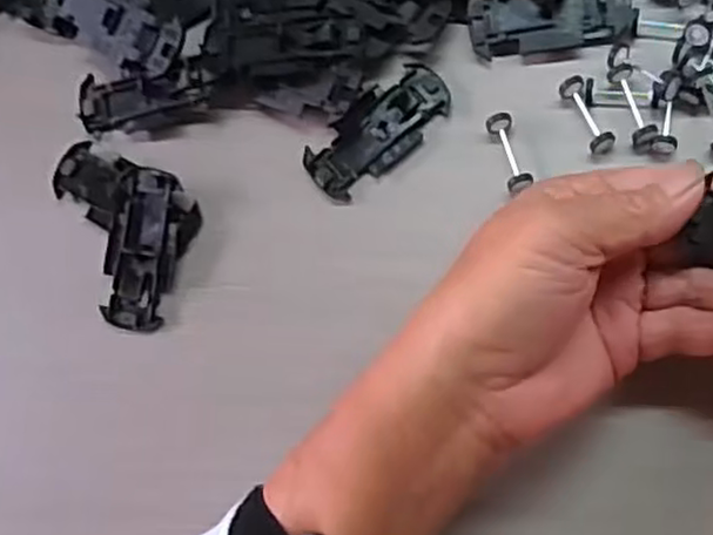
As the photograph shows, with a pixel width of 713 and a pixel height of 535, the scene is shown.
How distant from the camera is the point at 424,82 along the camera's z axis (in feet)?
1.08

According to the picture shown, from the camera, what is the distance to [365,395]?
0.24 m

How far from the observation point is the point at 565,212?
0.744ft

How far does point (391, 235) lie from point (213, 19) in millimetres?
113

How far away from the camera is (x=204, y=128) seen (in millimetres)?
358

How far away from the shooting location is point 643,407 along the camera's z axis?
27.4 centimetres

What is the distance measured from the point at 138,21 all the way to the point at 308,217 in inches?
4.14

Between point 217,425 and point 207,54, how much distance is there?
0.494 ft

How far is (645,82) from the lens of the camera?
0.30 meters

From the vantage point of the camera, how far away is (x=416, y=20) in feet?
1.07

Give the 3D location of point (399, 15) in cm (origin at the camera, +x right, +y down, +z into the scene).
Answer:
(2.1, -9.9, 33.1)

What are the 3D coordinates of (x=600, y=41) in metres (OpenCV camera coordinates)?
(0.101, -0.091, 0.313)

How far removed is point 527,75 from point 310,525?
200 mm

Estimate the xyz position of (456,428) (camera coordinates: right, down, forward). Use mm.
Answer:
(32, 51, 237)

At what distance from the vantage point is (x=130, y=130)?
0.36 meters

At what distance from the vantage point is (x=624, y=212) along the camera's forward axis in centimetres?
22.9

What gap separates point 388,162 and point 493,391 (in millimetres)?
128

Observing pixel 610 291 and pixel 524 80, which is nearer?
pixel 610 291

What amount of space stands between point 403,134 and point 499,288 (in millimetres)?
123
